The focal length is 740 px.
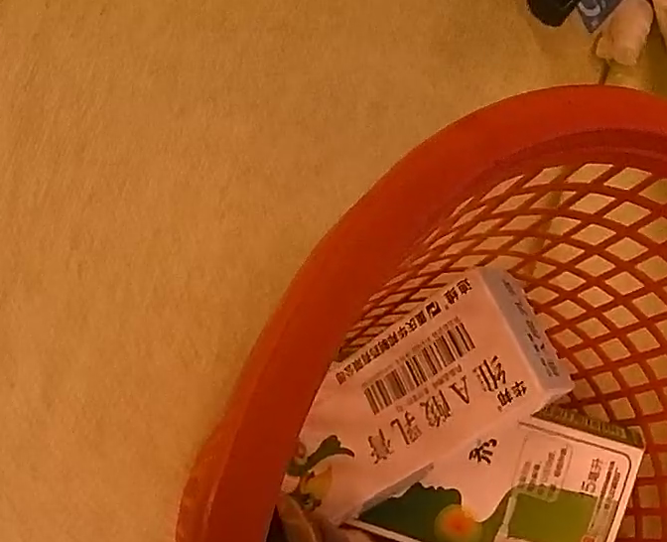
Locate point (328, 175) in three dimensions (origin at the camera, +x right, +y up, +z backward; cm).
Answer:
(-0.2, 3.5, -27.2)

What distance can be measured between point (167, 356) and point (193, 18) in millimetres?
124

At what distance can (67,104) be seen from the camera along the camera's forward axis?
24.1 cm

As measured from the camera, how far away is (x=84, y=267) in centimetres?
24.3

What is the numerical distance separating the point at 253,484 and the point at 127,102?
0.193 meters

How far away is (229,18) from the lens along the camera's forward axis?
0.865 ft

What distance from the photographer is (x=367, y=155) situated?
275 millimetres

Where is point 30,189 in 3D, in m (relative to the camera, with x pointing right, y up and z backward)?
(-0.101, 0.030, -0.236)

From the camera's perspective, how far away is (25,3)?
0.770 ft

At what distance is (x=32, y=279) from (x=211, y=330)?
0.212ft

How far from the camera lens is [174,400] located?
9.77 inches

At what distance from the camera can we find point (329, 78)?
275 mm

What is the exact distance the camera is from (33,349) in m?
0.236

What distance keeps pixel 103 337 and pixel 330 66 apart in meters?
0.131

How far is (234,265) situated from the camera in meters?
0.259

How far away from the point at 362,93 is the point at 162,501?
168 mm

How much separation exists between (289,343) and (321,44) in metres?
0.205

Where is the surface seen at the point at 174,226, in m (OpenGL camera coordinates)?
(-0.055, 0.016, -0.254)
